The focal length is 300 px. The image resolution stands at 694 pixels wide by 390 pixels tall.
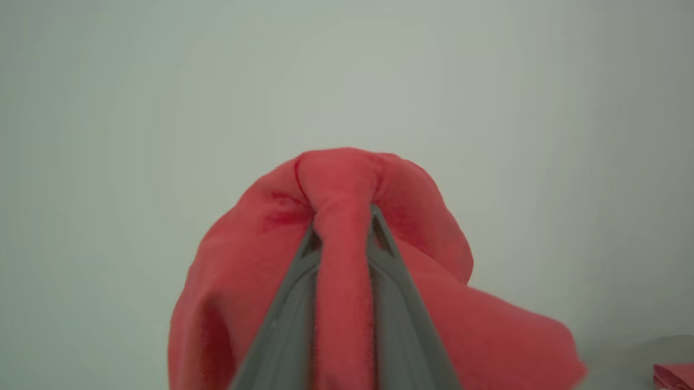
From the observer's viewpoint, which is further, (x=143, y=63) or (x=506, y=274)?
(x=506, y=274)

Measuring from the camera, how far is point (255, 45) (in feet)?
1.276

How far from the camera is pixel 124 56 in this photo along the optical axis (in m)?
0.350

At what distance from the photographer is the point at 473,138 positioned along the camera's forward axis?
18.98 inches

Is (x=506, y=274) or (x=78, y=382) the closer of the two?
(x=78, y=382)

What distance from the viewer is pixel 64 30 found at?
0.343m

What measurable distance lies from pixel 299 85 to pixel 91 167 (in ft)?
0.930

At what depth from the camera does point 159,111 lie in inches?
14.40

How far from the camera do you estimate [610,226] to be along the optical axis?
585 mm

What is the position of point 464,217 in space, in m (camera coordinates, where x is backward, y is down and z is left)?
(-0.493, 0.037, -0.196)

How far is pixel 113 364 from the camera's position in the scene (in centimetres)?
37.7

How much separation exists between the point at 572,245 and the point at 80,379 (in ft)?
2.759

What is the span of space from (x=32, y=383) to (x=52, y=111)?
36.4cm

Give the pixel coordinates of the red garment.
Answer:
[237,277]

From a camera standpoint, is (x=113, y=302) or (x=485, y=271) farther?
(x=485, y=271)

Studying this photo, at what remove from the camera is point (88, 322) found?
364 mm

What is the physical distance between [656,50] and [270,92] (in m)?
0.754

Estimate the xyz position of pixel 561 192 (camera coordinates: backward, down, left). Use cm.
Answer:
(-54.1, -0.5, -39.6)
